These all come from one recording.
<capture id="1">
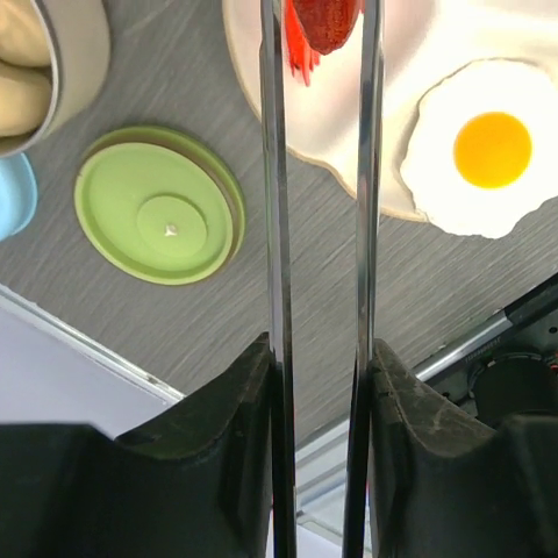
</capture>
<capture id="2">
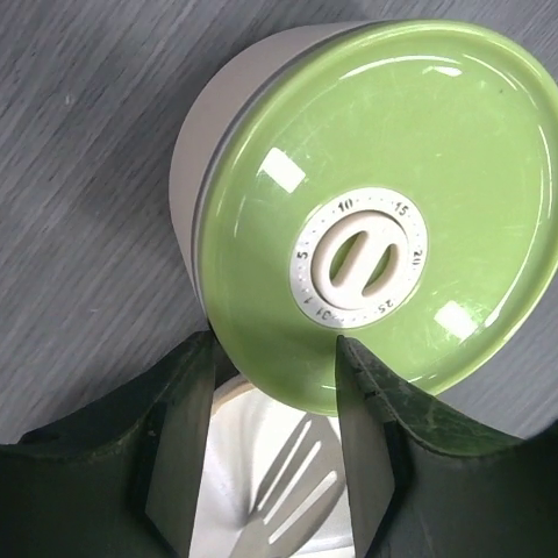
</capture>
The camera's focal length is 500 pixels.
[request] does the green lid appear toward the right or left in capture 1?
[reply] Left.
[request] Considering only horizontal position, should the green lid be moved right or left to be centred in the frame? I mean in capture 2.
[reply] Left.
